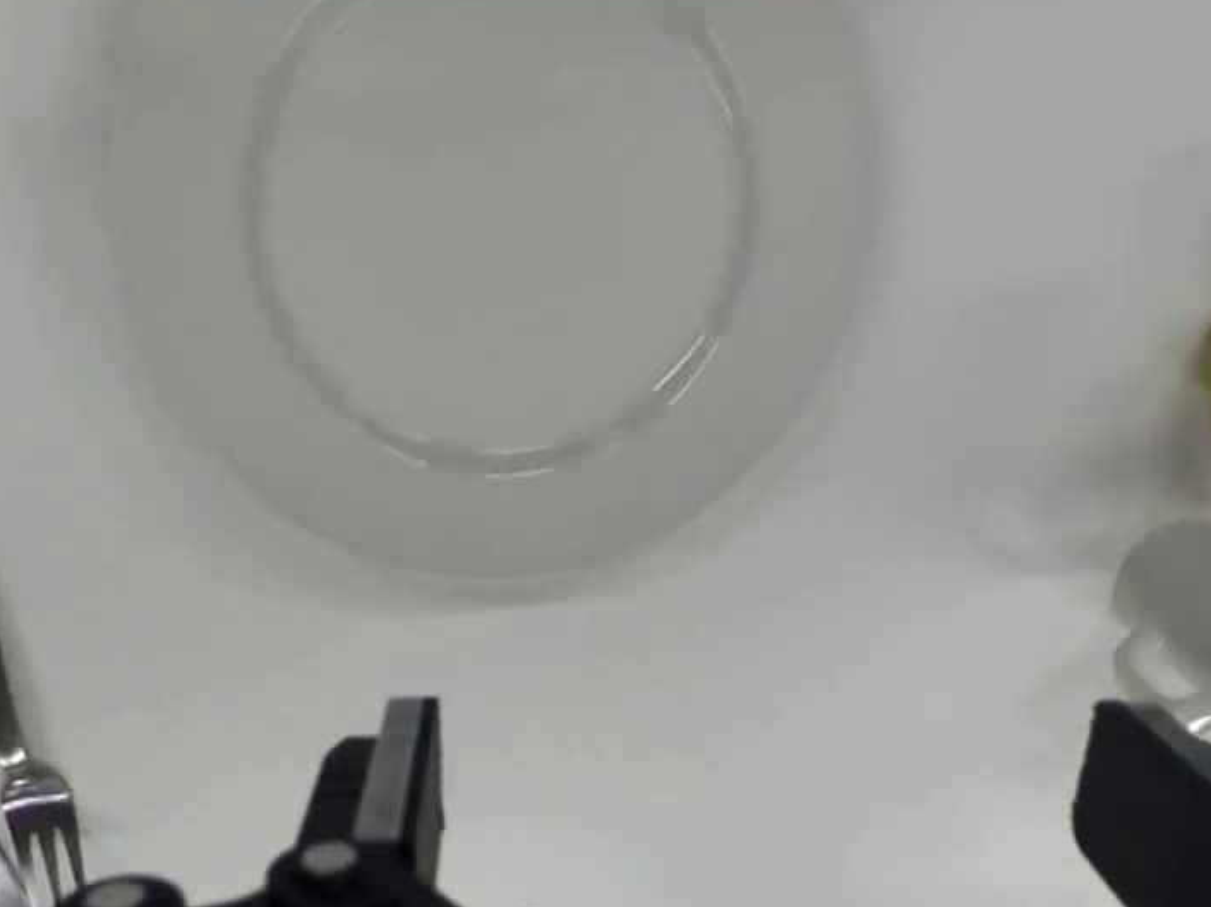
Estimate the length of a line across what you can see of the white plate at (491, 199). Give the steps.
True size ≈ 25.7 cm
Edges: (123, 276), (856, 281)
Size in the image = √((856 - 123)² + (281 - 276)²) = 733 px
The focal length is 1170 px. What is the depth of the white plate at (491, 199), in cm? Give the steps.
Depth = focal length × true size / size in the image = 1170 × 25.7 / 733 = 41.0 cm
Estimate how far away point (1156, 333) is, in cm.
49.2
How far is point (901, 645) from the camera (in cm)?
52.2
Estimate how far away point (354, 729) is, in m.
0.467
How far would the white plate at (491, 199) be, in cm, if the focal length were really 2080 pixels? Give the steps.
Depth = focal length × true size / size in the image = 2080 × 25.7 / 733 = 72.9 cm
